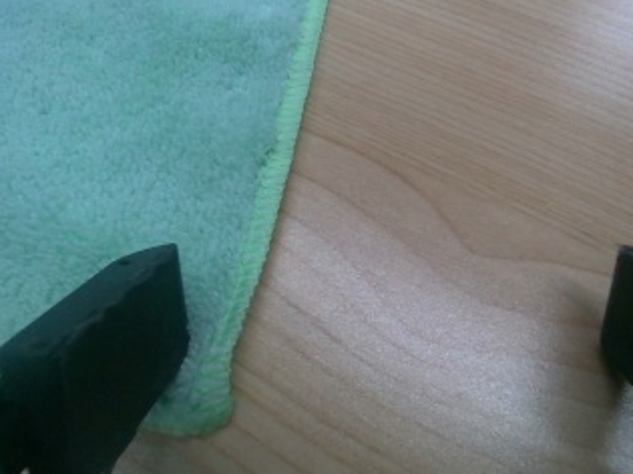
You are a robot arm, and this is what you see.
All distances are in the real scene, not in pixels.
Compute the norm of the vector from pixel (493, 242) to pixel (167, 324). Around 7.6 centimetres.
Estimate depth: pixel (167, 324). Approximately 8.0 centimetres.
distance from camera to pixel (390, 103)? About 12.5 centimetres.
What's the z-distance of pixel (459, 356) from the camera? Around 9.5 centimetres.
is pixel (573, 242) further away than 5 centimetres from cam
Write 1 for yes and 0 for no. 1
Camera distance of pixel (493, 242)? Pixel (493, 242) sits about 10.5 centimetres away.
